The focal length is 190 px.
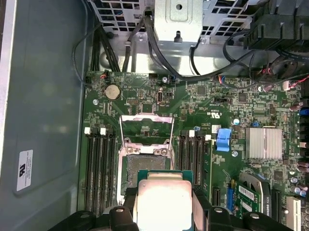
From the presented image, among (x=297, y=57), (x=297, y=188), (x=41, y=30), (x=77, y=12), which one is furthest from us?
(x=297, y=188)

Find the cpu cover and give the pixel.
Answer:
[146,117]

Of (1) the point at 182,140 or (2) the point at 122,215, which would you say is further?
(1) the point at 182,140

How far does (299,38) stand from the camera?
19.7 cm

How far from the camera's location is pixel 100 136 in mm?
257

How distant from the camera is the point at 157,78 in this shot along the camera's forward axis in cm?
26.8

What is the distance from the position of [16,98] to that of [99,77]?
4.95 inches

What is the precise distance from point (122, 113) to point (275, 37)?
19.8 centimetres

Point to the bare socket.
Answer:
[137, 166]

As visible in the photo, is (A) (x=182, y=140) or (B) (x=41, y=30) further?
(A) (x=182, y=140)

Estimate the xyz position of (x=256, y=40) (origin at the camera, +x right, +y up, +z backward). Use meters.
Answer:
(0.110, 0.083, -0.203)

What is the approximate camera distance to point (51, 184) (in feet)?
0.632

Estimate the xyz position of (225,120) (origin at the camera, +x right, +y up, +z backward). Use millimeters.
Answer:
(100, -4, -265)

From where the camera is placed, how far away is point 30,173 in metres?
0.157

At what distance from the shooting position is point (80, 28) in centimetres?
24.6

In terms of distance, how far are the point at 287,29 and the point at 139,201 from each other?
22.1 cm

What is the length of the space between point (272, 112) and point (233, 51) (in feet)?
0.343

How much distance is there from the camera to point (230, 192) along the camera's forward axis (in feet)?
0.818

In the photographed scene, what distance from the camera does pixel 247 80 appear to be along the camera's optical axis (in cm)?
26.8

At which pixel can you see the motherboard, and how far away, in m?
(231, 110), 0.266 m
